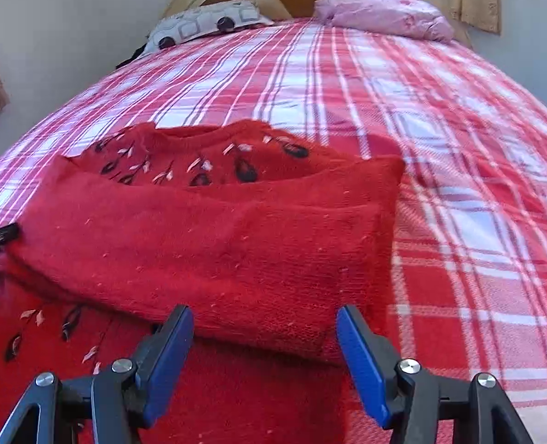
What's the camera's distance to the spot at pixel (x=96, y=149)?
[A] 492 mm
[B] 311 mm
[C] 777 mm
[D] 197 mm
B

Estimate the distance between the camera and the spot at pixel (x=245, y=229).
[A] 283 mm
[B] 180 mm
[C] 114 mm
B

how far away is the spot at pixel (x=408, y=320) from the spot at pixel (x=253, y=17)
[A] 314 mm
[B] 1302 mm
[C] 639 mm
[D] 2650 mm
B

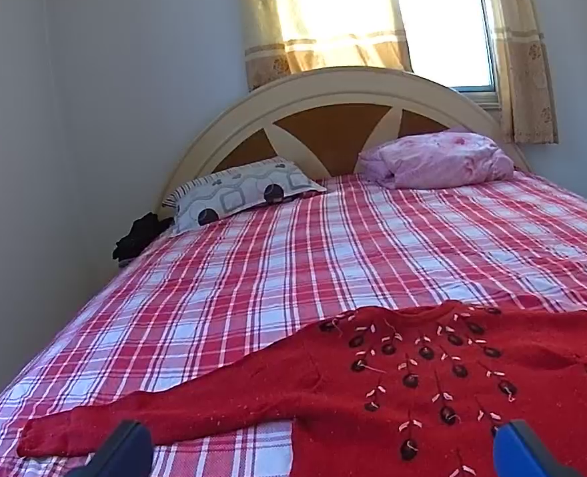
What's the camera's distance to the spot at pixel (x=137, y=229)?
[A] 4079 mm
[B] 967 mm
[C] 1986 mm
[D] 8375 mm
C

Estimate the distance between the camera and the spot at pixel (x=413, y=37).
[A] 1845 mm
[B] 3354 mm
A

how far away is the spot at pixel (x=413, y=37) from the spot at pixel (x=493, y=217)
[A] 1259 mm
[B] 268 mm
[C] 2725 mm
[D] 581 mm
A

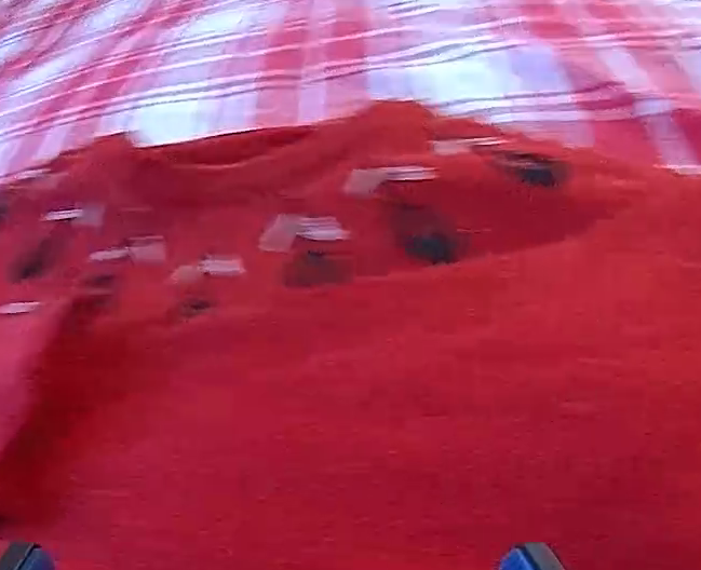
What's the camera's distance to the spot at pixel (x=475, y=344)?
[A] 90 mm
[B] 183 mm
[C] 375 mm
B

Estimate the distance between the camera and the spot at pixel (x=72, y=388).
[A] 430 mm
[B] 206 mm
B

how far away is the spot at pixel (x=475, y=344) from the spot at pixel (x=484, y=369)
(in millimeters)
10 mm

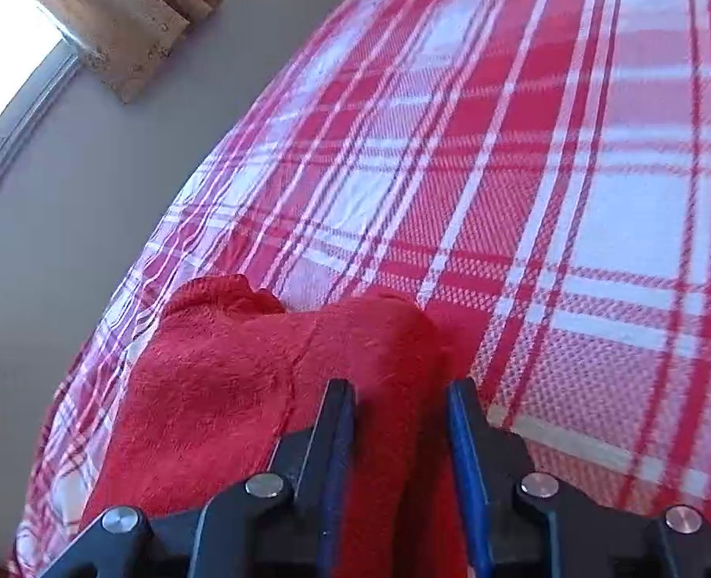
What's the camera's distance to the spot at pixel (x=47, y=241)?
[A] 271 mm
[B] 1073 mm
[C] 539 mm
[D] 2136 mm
B

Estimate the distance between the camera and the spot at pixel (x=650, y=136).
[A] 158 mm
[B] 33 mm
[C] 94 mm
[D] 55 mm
A

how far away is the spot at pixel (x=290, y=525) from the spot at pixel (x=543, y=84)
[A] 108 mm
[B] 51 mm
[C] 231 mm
C

